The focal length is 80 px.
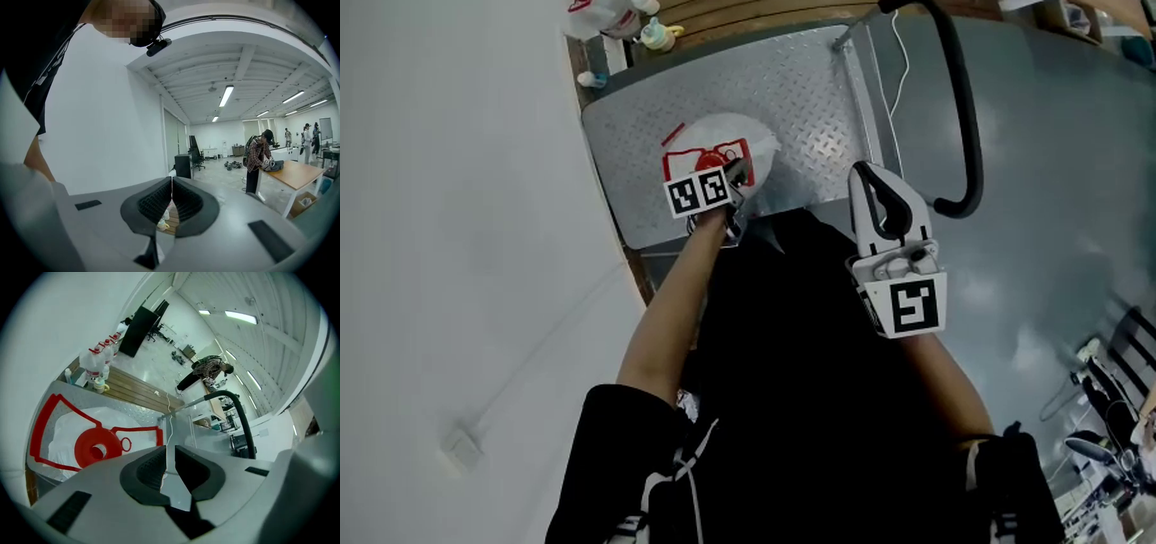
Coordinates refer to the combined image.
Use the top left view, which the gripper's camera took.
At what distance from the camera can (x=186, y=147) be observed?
5024mm

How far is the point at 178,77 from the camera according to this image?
1638mm

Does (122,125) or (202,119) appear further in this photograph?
(202,119)

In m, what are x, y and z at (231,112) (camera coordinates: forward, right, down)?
(3.931, 3.457, -1.427)

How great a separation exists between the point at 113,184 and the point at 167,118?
8.115ft

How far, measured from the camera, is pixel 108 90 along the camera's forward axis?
72.4cm

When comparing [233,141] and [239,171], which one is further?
[233,141]

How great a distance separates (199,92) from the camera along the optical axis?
225.8 cm

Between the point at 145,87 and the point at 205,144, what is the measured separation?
4.701 m

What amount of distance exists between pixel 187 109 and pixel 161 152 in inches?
101.10

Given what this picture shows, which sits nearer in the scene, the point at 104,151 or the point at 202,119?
the point at 104,151

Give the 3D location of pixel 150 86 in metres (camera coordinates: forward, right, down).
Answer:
(1.578, -0.488, -1.127)

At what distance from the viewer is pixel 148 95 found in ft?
4.849

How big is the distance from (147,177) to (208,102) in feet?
10.629

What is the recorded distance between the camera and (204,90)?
7.108 ft

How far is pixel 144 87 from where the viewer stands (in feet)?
4.502

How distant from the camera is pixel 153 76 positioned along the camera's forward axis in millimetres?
1471

